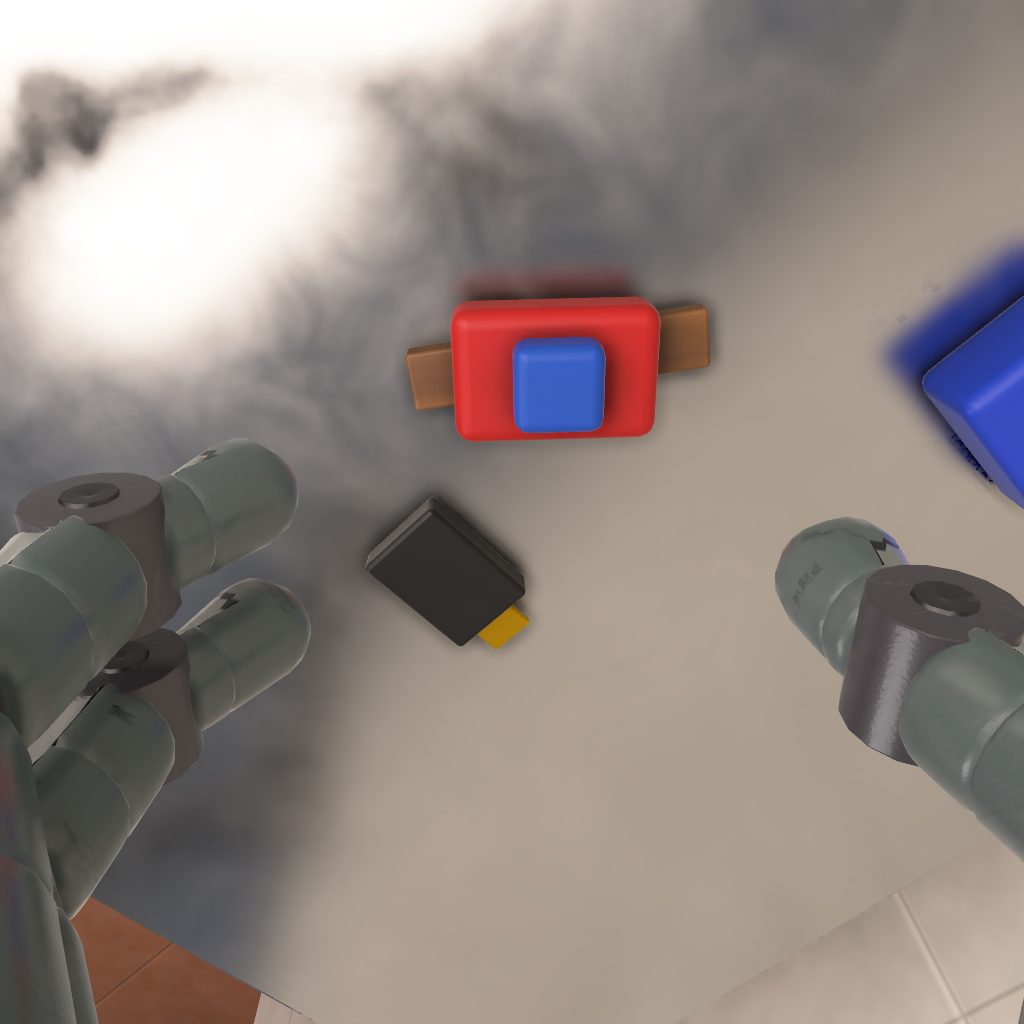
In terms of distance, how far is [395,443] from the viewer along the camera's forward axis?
420mm

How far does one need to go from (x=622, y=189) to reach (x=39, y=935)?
1.205 ft

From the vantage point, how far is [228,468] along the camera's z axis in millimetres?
113

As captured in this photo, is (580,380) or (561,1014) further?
(561,1014)

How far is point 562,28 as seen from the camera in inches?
13.47

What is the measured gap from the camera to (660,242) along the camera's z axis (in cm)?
38.1

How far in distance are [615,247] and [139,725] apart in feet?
1.07

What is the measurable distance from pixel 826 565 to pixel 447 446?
0.32 meters

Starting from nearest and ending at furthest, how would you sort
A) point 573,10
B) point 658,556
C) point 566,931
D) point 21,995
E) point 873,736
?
point 21,995 → point 873,736 → point 573,10 → point 658,556 → point 566,931

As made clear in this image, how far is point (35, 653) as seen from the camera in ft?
0.26

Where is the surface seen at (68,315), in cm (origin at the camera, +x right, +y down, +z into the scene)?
(-20.3, -9.0, 38.7)

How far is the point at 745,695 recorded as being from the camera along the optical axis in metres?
0.50

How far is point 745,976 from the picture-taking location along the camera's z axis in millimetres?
611

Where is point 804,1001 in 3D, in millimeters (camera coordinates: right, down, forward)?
(247, 414, 715)

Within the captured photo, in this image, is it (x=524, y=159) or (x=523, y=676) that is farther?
(x=523, y=676)

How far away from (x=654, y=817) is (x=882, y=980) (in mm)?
311

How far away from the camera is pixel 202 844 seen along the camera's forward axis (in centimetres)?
53.6

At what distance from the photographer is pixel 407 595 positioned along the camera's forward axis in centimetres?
43.8

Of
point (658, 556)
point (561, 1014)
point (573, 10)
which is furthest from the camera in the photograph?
point (561, 1014)

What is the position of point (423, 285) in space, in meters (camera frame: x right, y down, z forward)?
(-0.040, -0.103, 0.386)

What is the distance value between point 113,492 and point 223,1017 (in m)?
2.34

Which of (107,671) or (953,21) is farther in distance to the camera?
(953,21)

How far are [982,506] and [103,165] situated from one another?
0.45 meters
